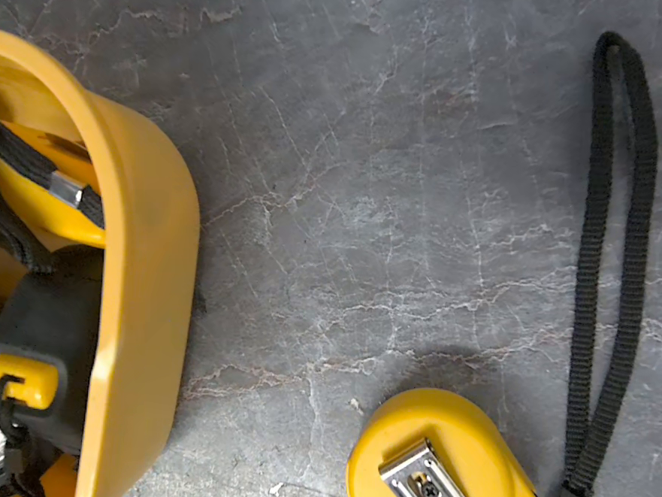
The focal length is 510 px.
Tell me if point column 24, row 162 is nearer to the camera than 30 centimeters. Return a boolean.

true

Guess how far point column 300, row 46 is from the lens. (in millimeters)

It's about 187 millimeters away.

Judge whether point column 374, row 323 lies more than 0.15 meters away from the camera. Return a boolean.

true

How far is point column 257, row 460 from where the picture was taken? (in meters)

Point column 257, row 460 sits about 0.200 meters away.

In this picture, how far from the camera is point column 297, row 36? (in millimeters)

187 millimeters, roughly.

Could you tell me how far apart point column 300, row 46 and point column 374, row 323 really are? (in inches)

Estimated: 3.8 inches.

